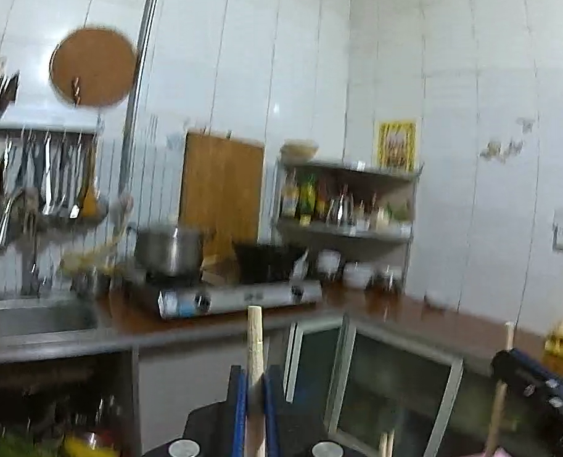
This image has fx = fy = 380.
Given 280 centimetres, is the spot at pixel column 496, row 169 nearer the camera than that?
Yep.
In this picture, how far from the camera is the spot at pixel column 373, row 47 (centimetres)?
Around 217.7 centimetres.
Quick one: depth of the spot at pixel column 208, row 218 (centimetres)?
Around 171.4 centimetres.
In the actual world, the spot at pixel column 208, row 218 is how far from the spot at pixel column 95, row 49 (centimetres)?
Around 90.8 centimetres.
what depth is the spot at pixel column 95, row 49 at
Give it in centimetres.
Around 127.5 centimetres.
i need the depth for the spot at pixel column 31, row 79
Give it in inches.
Around 44.8 inches.
